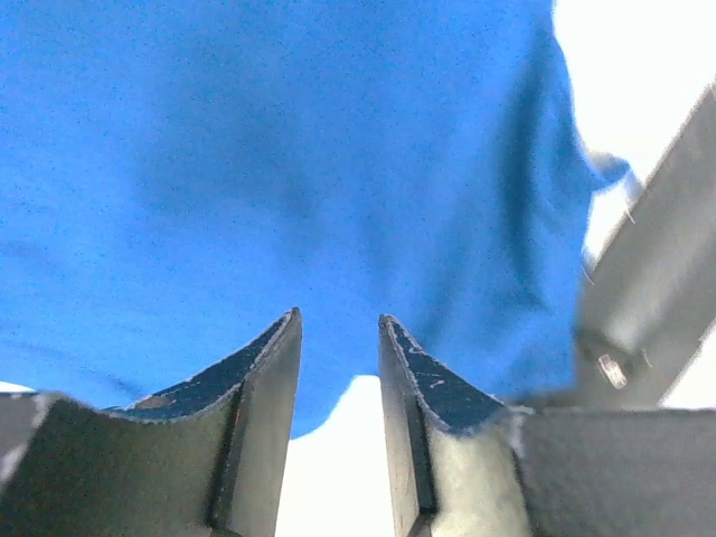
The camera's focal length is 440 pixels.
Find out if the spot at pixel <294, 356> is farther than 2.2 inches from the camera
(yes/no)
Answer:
yes
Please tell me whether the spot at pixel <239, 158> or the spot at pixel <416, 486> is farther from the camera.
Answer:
spot at pixel <239, 158>
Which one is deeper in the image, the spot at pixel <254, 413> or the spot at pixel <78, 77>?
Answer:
spot at pixel <78, 77>
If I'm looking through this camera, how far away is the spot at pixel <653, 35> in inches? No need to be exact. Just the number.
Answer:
8
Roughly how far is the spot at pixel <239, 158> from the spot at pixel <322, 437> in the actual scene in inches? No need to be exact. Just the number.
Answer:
7
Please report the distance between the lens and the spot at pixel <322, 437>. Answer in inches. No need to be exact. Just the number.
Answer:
10
